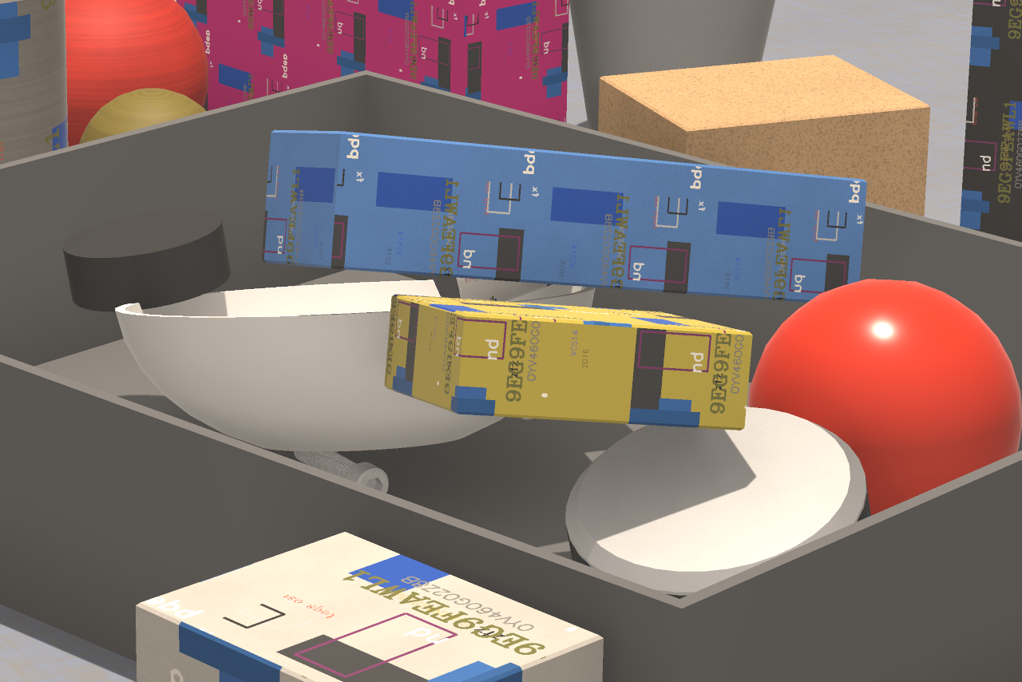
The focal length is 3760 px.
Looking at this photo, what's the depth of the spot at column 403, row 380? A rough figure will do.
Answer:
approximately 1.07 m
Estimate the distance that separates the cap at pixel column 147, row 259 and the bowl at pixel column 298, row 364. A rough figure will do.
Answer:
approximately 0.10 m
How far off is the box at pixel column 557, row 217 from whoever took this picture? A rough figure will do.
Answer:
approximately 1.11 m
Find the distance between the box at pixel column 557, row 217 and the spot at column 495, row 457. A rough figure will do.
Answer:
approximately 0.12 m
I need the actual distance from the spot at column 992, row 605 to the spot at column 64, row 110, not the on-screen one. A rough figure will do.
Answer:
approximately 0.46 m
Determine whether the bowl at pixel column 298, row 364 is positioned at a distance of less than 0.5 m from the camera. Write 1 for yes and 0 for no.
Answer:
0
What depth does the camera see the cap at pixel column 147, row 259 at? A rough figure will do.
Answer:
approximately 1.18 m
